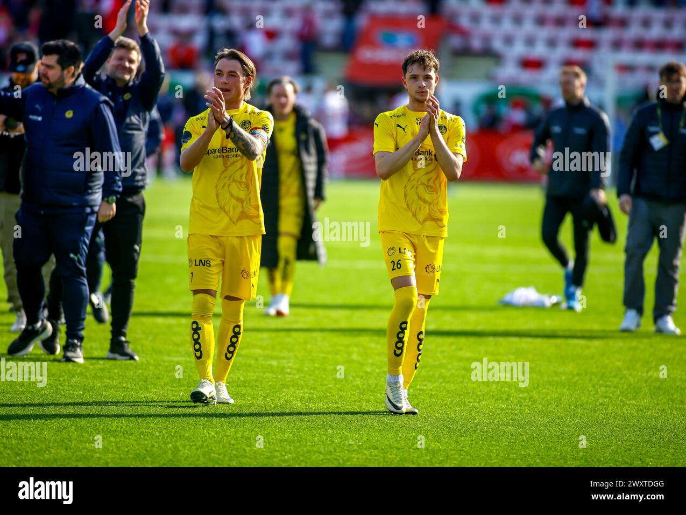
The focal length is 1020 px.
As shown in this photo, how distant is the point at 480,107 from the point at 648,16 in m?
10.1

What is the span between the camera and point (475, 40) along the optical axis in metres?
40.0

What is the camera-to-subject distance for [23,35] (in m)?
35.8

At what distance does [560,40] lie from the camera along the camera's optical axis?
130 ft

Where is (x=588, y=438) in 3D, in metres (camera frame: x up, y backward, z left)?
(-1.06, -5.99, -1.44)

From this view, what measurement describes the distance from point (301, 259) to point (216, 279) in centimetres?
483

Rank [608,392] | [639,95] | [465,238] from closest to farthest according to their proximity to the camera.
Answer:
[608,392] < [465,238] < [639,95]

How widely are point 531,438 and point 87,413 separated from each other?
2.67 metres

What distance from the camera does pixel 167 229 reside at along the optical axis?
59.7 feet

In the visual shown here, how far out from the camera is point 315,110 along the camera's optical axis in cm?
3450

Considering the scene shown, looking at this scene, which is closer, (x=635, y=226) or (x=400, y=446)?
(x=400, y=446)

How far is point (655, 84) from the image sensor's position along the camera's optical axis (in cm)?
3055

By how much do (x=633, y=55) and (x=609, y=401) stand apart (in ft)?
77.7

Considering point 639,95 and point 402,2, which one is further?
point 402,2

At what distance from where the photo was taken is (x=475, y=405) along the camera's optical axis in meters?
6.81

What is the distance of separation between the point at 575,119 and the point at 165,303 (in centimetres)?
487

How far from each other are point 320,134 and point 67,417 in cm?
545

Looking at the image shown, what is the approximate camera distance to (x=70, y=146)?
7278 mm

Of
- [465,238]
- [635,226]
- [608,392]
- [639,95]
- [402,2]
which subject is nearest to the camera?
[608,392]

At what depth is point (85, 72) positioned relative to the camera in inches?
315

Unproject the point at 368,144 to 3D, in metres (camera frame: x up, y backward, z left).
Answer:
(3.75, -33.69, -0.84)

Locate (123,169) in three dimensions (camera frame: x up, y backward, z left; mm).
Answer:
(683, -7950, 1714)

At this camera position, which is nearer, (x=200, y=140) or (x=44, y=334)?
(x=200, y=140)
